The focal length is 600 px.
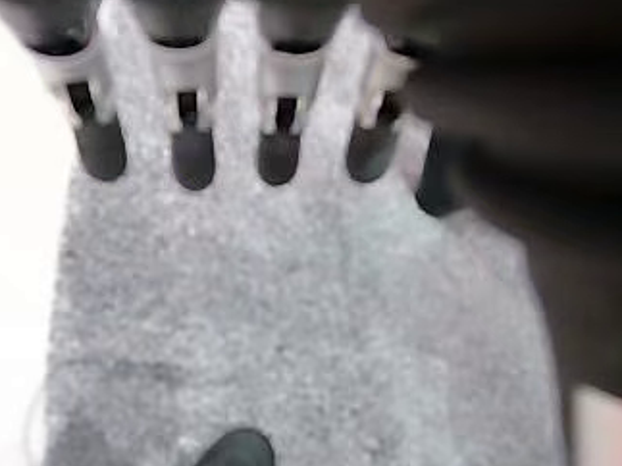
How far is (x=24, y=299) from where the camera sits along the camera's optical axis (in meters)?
0.593

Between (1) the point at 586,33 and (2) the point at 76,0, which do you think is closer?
(1) the point at 586,33

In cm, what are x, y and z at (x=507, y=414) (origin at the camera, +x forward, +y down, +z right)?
(66.1, 19.9, 21.4)

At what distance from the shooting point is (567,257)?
0.052 metres

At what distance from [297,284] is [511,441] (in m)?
0.285

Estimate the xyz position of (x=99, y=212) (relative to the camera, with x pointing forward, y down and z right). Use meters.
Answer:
(0.642, -0.023, -0.230)

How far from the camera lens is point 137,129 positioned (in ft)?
2.236

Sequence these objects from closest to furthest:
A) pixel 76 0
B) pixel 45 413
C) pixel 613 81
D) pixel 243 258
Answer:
1. pixel 613 81
2. pixel 76 0
3. pixel 45 413
4. pixel 243 258

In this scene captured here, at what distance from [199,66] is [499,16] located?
0.250 feet

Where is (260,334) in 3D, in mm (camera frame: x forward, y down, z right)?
(632, 108, -52)

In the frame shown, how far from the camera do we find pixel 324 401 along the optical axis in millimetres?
621

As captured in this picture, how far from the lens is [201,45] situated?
106mm

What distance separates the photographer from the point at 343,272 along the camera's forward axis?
2.220 feet

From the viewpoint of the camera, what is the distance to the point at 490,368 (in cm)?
67.7

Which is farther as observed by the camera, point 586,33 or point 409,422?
point 409,422

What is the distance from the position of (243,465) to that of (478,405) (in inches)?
10.55

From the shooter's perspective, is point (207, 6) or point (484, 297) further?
point (484, 297)

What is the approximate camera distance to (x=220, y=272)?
2.121 feet

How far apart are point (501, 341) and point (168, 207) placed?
401 mm

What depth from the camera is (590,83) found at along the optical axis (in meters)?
0.047

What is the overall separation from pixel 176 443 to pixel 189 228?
0.765ft

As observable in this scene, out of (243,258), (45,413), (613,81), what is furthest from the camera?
(243,258)

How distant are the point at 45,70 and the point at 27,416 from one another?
1.816ft
